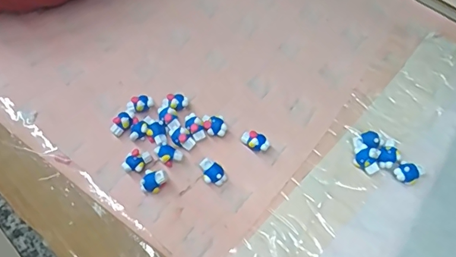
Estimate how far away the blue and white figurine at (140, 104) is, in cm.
33.8
